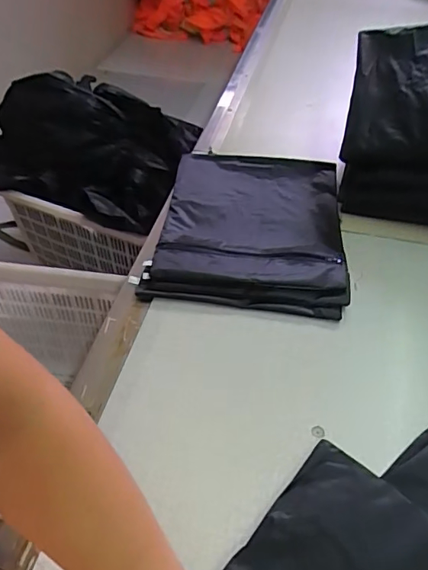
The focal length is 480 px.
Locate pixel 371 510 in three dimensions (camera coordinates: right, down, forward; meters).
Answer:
(0.149, 0.215, 0.451)

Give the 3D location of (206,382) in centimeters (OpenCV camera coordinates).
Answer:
(-0.9, 11.6, 57.6)

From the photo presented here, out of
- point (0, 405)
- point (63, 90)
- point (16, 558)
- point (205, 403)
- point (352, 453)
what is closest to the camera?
point (0, 405)

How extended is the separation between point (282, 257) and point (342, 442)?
0.276 metres

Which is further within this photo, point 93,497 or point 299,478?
point 299,478

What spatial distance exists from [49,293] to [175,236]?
0.690m

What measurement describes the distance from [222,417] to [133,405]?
0.333ft

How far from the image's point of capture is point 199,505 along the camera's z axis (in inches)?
18.38

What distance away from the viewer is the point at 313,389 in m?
0.563

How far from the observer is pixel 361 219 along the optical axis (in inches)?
31.27

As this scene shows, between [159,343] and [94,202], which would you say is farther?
[94,202]

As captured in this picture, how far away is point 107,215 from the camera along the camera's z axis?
1342mm

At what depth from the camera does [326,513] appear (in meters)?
0.448

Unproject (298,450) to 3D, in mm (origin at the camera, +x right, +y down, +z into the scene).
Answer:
(89, 175, 503)

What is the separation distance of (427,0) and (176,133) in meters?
1.007

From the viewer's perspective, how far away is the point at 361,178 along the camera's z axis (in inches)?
30.61

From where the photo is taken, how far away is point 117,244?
145.3 centimetres

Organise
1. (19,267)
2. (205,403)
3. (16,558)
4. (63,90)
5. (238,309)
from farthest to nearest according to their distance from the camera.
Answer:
(63,90), (19,267), (238,309), (205,403), (16,558)

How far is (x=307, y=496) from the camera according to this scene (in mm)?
463

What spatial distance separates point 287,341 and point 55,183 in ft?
3.384

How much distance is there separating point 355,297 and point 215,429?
278 millimetres

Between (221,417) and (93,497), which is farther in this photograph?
(221,417)

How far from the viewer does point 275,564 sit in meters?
0.415
